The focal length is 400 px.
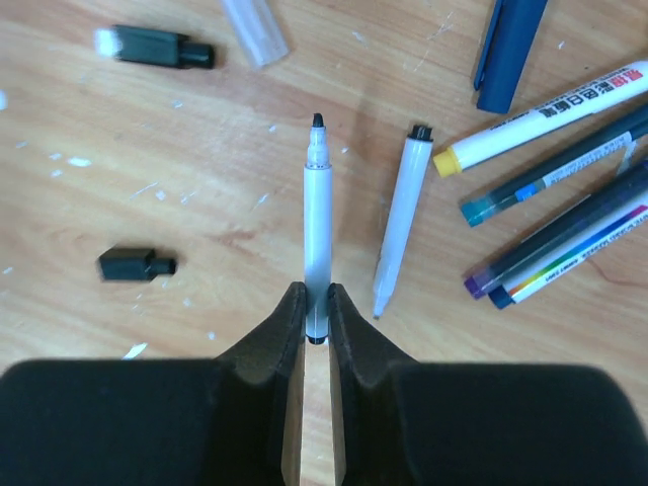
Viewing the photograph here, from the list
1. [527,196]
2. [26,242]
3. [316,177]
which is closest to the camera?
[316,177]

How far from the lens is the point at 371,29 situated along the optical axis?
0.137 metres

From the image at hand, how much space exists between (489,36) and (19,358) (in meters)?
0.281

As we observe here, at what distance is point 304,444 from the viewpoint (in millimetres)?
222

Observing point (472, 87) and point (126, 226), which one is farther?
point (126, 226)

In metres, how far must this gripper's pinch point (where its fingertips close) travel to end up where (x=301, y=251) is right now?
0.029

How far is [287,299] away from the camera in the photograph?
0.418ft

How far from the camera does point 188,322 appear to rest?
7.76 inches

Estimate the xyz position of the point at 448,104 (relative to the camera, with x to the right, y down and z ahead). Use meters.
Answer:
(0.046, -0.050, 0.144)

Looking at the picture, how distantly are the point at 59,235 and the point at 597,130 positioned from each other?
9.12 inches

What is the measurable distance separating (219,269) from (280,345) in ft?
0.339

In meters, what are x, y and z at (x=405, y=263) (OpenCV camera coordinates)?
(0.036, 0.010, 0.171)

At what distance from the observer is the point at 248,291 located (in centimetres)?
18.6

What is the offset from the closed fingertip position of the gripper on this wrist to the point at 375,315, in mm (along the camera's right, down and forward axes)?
(31, 14, 28)

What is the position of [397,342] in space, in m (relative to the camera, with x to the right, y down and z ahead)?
(0.036, 0.049, 0.187)

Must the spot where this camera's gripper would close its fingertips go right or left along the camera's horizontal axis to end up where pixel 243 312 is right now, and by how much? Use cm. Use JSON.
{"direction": "left", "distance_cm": 3.1}

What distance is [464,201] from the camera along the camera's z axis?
0.157 metres

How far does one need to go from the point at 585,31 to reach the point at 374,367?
13.4cm

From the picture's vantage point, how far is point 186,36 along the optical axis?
139 millimetres

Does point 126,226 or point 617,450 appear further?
point 126,226

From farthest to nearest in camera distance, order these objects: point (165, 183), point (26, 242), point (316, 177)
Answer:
point (26, 242), point (165, 183), point (316, 177)

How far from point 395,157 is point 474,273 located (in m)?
0.061

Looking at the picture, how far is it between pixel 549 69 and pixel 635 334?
0.400 ft

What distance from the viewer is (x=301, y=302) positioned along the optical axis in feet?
0.406

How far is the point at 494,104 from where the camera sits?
133mm

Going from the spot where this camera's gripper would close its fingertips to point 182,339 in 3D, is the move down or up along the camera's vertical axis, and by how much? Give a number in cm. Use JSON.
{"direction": "down", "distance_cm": 3.2}

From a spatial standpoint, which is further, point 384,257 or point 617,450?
point 384,257
